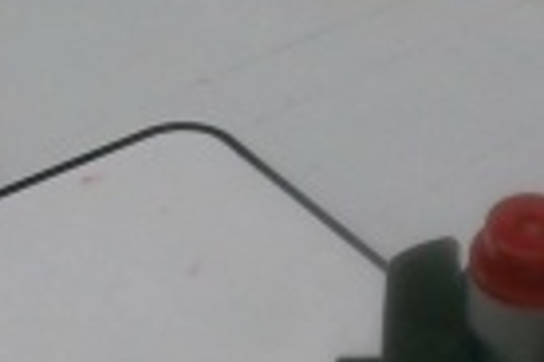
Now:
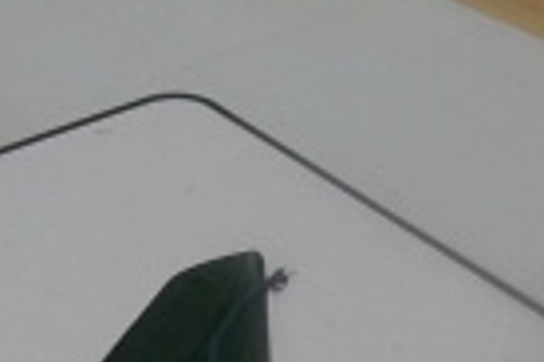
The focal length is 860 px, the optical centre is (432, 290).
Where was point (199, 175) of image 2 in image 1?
[204, 247]
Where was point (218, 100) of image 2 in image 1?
[236, 132]
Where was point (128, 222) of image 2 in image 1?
[109, 322]
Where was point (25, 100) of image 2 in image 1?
[0, 129]
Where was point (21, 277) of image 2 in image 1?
out of view
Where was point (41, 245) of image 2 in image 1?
out of view
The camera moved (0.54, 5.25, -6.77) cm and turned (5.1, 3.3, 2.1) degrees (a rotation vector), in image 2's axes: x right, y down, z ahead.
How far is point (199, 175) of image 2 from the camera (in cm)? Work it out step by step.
Match in image 1: (204, 247)
Lens distortion: small
Corrected for the turn = (204, 247) rotated by (-5.1, -3.3, -2.1) degrees = (150, 333)
Shift in y = 333 - 175 = 158 px
Pixels from centre = 333 - 290 = 43 px
Depth = (focal length × move down - pixels from centre × move ahead) / shift = (860 × 5.25 - 43 × (-6.77)) / 158 = (4515 - (-291.11)) / 158 = 4806.11 / 158 = 30.4 cm
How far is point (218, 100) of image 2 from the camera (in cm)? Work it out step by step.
Match in image 1: (236, 132)
Lens distortion: small
Corrected for the turn = (236, 132) rotated by (-5.1, -3.3, -2.1) degrees = (182, 216)
Shift in y = 216 - 100 = 116 px
Pixels from centre = 216 - 290 = -74 px
Depth = (focal length × move down - pixels from centre × move ahead) / shift = (860 × 5.25 - (-74) × (-6.77)) / 116 = (4515 - 500.98) / 116 = 4014.02 / 116 = 34.6 cm
